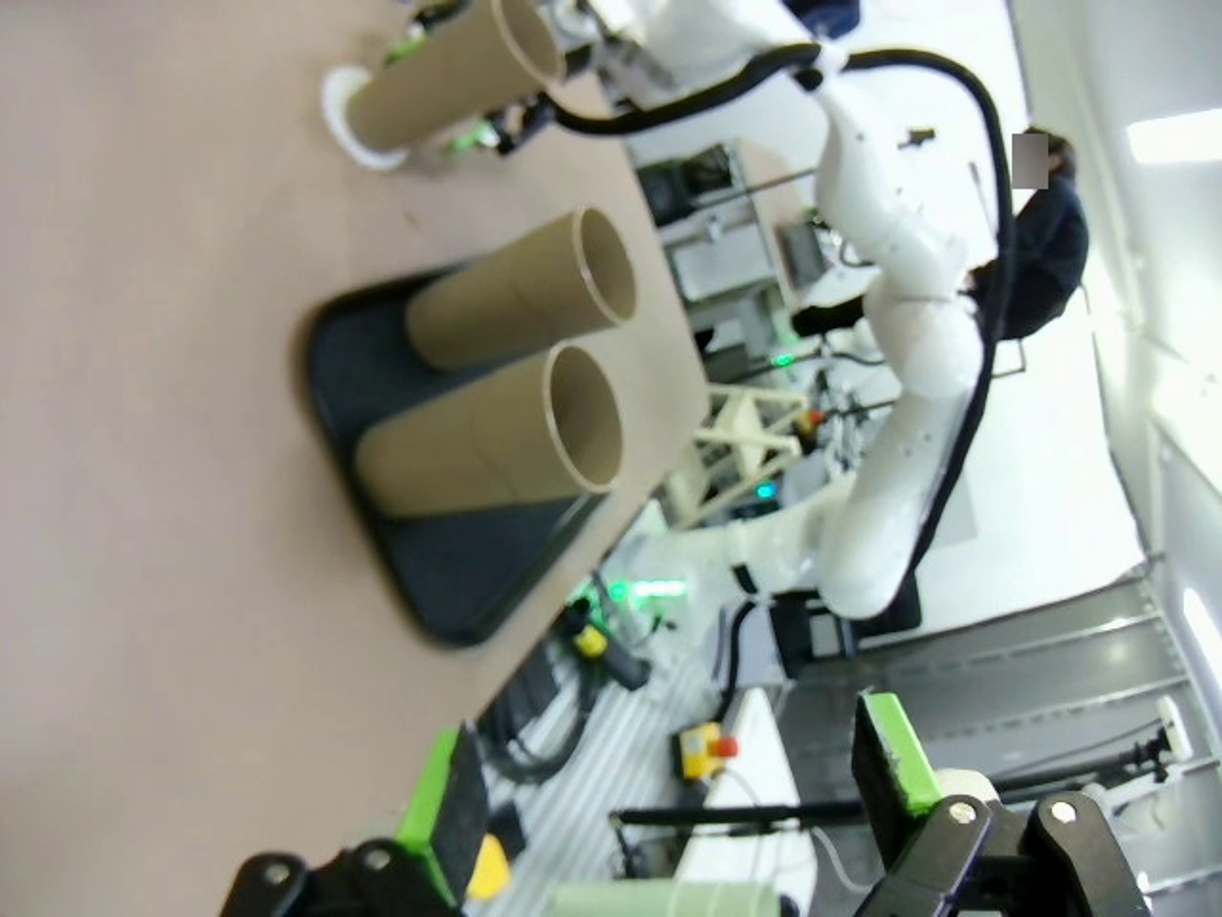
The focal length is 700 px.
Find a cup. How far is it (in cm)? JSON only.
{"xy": [527, 434], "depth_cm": 35.5}
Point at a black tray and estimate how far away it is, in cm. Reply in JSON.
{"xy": [464, 568], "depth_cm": 50.9}
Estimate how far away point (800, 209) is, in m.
2.31
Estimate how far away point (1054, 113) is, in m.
2.70
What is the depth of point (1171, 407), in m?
3.03
